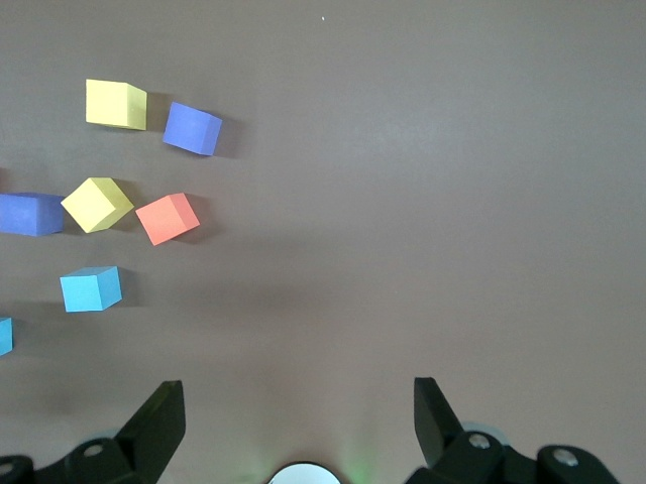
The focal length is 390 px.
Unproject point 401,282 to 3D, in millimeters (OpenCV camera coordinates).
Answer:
(129, 67, 668)

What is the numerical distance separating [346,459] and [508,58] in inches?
29.36

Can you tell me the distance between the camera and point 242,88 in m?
0.619

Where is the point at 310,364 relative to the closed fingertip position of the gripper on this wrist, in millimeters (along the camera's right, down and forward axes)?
(-16, 156, 532)

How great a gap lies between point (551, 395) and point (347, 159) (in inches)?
21.98

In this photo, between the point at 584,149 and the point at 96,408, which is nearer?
the point at 584,149

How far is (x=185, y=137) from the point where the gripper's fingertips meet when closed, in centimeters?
50.2

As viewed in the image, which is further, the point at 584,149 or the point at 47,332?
the point at 47,332

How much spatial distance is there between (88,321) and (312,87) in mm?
562

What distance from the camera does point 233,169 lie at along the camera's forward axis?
2.101ft

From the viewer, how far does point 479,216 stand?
2.119ft

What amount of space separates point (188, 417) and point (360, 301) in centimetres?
38.8

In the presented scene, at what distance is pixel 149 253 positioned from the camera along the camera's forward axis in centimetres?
66.6

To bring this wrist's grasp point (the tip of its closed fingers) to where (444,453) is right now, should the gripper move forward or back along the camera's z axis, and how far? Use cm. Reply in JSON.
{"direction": "back", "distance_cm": 5.7}

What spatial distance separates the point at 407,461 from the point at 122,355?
559 millimetres

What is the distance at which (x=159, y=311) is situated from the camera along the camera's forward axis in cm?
68.4

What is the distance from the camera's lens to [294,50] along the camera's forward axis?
1.996ft

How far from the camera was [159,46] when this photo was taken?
0.610 meters

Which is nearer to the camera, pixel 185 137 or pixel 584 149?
pixel 185 137

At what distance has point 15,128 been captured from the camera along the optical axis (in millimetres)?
634

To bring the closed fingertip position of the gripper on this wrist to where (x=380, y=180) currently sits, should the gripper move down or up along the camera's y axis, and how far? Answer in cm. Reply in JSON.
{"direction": "up", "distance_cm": 16.3}

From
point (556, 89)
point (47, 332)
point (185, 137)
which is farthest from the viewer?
point (47, 332)

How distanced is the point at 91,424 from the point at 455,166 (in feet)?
2.639

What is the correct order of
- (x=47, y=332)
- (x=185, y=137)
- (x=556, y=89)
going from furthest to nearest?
(x=47, y=332) → (x=556, y=89) → (x=185, y=137)

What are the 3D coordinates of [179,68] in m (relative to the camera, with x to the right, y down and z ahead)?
(-0.232, -0.279, 0.615)

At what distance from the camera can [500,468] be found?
96mm

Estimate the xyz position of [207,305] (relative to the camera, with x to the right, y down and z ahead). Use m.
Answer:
(-0.206, 0.107, 0.680)
